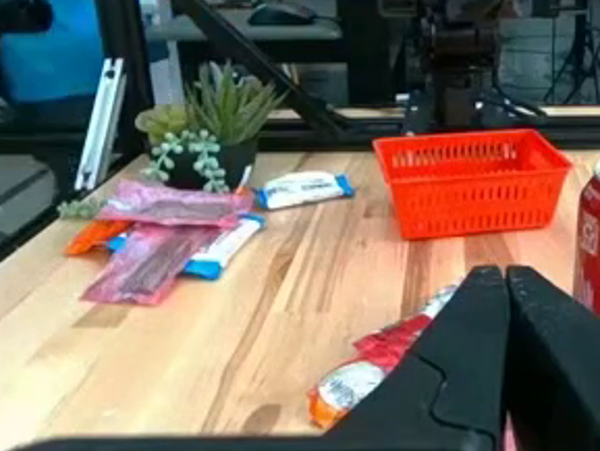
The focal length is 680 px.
Question: Where along the depth axis is pixel column 335, row 217, counting from the camera? Tell me briefly.
Answer: Estimated at 60.3 centimeters.

Question: Which sits further from the lens, pixel column 196, row 206 or pixel column 366, row 63? Tell me briefly.
Answer: Pixel column 366, row 63.

Question: Need depth of pixel column 248, row 94 from the camera. Tell me briefly.
Answer: It's about 64.2 centimeters away.

Question: Any idea how far pixel column 248, row 94 is from pixel column 366, row 63? Tell me briefly.
Answer: approx 61.3 centimeters

Question: Compute the depth of pixel column 341, row 210 in camera coordinates. Tell me briefly.
Answer: 61.2 centimeters or so.

Question: Is the camera closer to pixel column 233, row 46 than to pixel column 553, row 229? Write 1 for yes and 0 for no.
Answer: 0

Question: Pixel column 341, row 210 is how far from pixel column 335, row 217? Tell me briefly.
Answer: 1.2 centimeters or so.

